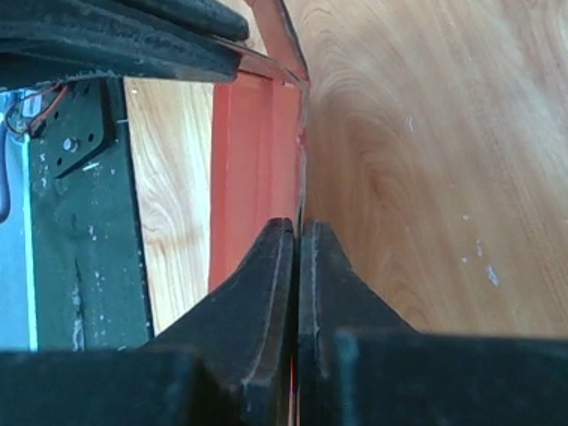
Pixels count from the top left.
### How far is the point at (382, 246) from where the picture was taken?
Close to 29.8 centimetres.

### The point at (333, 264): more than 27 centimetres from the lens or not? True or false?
false

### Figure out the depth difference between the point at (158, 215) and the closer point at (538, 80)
I'd say 14.8 centimetres.

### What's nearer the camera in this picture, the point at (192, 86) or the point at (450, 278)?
Looks like the point at (450, 278).

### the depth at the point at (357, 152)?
Depth: 31.5 centimetres.

